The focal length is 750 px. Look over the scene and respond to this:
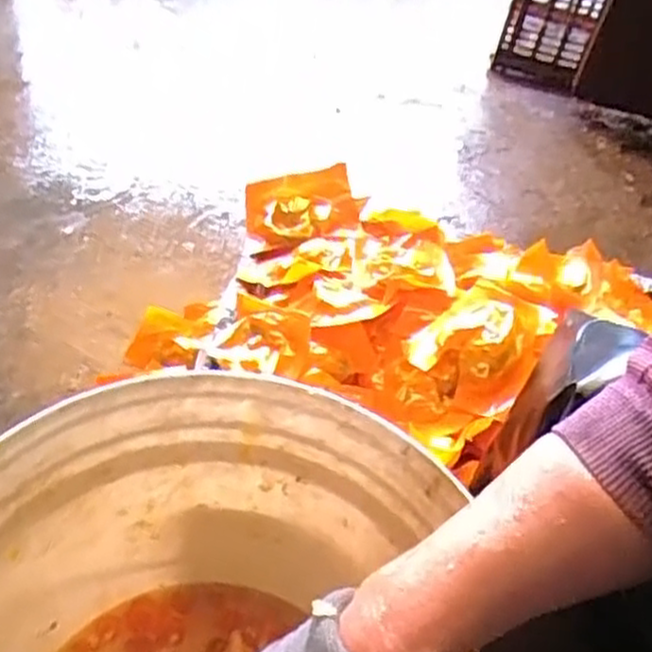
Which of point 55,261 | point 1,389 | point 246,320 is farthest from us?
point 55,261

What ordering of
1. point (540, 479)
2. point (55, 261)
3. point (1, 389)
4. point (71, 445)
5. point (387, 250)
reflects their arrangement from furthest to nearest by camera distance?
1. point (55, 261)
2. point (1, 389)
3. point (387, 250)
4. point (71, 445)
5. point (540, 479)

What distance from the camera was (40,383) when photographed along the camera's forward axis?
0.846 meters

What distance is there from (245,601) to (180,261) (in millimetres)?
543

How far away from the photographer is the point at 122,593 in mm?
573

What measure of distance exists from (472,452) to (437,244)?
0.201 metres

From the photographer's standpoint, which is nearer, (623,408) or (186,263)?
(623,408)

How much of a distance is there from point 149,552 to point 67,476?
0.143 meters

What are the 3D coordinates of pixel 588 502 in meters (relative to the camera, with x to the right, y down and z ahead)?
(0.106, 0.071, 0.308)

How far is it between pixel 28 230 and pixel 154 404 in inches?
27.87

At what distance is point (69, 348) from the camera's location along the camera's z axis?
2.911 ft

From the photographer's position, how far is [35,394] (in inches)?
32.67

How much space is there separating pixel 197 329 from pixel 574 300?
43.0 centimetres

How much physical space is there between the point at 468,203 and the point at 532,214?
11.1 centimetres

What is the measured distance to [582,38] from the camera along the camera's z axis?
61.25 inches

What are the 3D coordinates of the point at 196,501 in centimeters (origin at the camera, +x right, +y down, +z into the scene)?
(-8.8, 11.9, 51.1)

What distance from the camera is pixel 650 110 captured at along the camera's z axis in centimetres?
137.1

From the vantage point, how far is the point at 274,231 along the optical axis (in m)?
0.684

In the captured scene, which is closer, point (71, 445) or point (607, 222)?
point (71, 445)

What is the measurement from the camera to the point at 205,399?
42.3 centimetres

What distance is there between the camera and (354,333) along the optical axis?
57.6 cm

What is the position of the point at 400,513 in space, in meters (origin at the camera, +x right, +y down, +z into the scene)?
(0.043, 0.109, 0.440)

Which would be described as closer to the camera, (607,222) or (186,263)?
(186,263)
